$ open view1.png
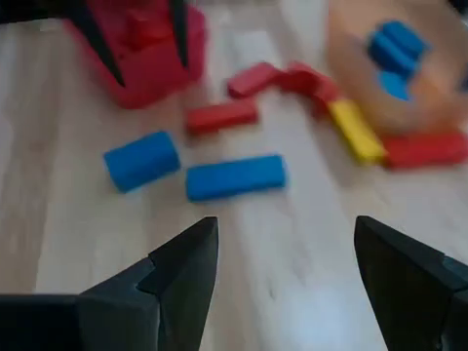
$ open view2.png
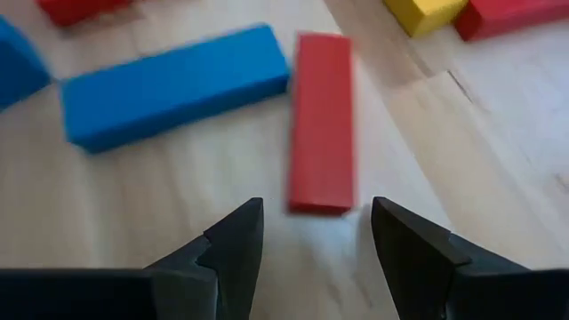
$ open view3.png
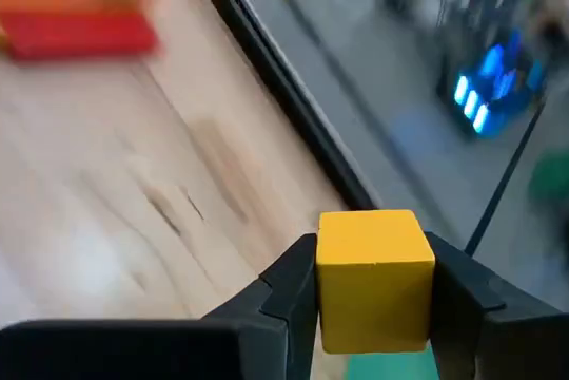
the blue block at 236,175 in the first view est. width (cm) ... 3
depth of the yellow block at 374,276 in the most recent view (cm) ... 8
